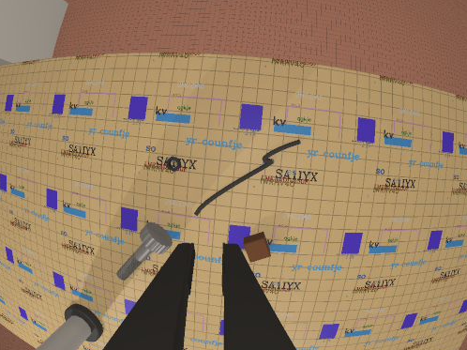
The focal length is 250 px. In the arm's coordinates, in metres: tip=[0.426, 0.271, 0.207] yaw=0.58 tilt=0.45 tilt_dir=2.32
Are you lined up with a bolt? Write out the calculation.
Bolt: at (152, 241)
Where the gripper would land: (240, 179)
Offset right in the picture ≈ -0.121 m
Offset up in the picture ≈ -0.084 m
Picture right, in the arm's axes = (cos(yaw), sin(yaw)) = (cos(0.58), sin(0.58)) = (0.836, 0.548)
Picture up, in the arm's axes = (-sin(yaw), cos(yaw)) = (-0.548, 0.836)
Move = offset right × picture right + offset up × picture up = -0.121 × (0.836, 0.548) + (-0.084) × (-0.548, 0.836) = (-0.055, -0.137) m
Target = tip + move = (0.426, 0.271) + (-0.055, -0.137) = (0.371, 0.134) m
Distance to move = √((-0.055)² + (-0.137)²) = 0.148 m
Lined up (within 0.02 m)? 0.148 ≥ 0.02, so no
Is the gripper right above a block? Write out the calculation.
Block: at (257, 247)
Where the gripper would land: (240, 179)
Offset right in the picture ≈ 0.023 m
Offset up in the picture ≈ -0.092 m
Picture right, in the arm's axes = (cos(yaw), sin(yaw)) = (cos(0.58), sin(0.58)) = (0.836, 0.548)
Picture up, in the arm's axes = (-sin(yaw), cos(yaw)) = (-0.548, 0.836)
Move = offset right × picture right + offset up × picture up = 0.023 × (0.836, 0.548) + (-0.092) × (-0.548, 0.836) = (0.070, -0.064) m
Target = tip + move = (0.426, 0.271) + (0.070, -0.064) = (0.496, 0.207) m
Distance to move = √(0.070² + (-0.064)²) = 0.095 m
Lined up (within 0.02 m)? 0.095 ≥ 0.02, so no
